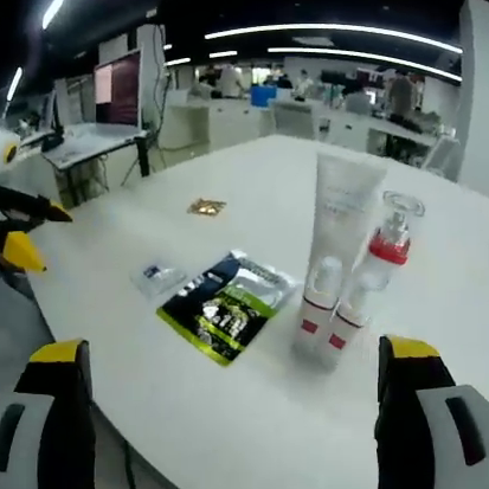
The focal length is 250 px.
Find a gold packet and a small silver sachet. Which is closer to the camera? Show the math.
Gold packet: at (205, 205), depth ≈ 53.3 cm
Small silver sachet: at (159, 277), depth ≈ 34.6 cm
Comparison: 34.6 < 53.3
Closer: small silver sachet
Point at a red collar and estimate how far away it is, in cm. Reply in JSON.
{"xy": [390, 242], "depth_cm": 18.1}
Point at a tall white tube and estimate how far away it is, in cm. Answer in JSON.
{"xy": [340, 231], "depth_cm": 20.6}
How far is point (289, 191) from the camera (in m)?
0.59
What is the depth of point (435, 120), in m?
2.62
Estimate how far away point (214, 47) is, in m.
4.33
